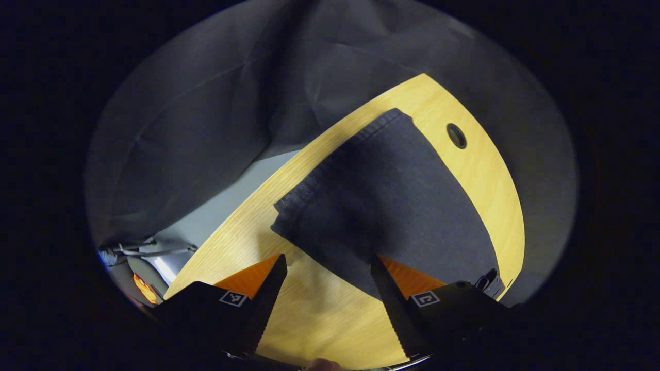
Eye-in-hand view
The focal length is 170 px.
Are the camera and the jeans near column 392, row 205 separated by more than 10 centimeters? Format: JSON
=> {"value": true}
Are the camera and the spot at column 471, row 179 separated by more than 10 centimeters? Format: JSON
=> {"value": true}
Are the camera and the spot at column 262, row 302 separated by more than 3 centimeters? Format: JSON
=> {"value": true}
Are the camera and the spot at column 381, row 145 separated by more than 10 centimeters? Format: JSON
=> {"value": true}
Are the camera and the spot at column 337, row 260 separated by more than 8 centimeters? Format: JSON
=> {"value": true}
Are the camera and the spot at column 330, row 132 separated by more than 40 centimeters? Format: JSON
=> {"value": false}
